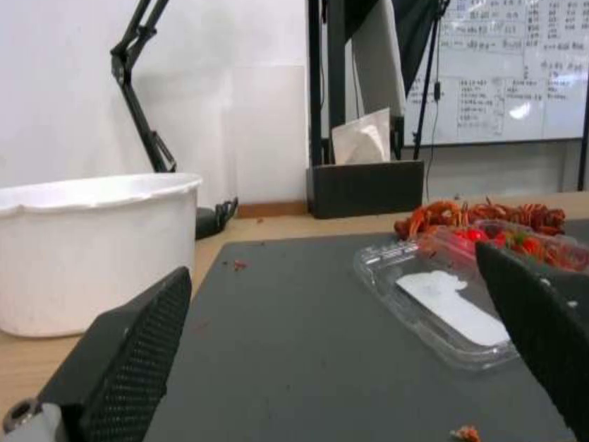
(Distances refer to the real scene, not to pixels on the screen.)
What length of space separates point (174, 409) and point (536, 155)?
10.852ft

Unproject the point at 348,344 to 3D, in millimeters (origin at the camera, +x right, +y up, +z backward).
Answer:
(42, -72, -264)

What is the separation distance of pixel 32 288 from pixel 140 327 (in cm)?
26.8

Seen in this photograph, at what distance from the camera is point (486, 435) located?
0.175 meters

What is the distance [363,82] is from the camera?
1539 mm

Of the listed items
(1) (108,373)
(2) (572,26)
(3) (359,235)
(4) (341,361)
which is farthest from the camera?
(2) (572,26)

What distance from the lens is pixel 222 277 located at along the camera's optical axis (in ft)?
1.348

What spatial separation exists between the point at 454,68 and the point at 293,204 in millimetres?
2168

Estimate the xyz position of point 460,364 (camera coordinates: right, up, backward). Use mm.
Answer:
(112, -72, -224)

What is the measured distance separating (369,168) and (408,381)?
0.482 m

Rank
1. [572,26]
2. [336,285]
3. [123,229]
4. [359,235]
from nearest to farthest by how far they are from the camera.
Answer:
[123,229] < [336,285] < [359,235] < [572,26]

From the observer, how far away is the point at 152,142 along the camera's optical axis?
2.041 ft

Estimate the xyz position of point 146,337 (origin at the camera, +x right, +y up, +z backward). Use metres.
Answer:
(-0.038, -0.023, -0.088)

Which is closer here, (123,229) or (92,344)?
(92,344)

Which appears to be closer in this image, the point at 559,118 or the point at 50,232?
the point at 50,232

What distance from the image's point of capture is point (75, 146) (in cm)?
74.8

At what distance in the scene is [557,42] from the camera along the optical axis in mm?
2427

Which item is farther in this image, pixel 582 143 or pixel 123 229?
pixel 582 143

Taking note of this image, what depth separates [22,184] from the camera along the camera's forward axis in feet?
2.469

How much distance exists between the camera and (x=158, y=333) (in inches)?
3.70

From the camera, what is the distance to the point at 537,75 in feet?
8.059

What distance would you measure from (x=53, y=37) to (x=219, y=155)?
37.4 centimetres

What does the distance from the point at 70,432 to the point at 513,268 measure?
116 millimetres
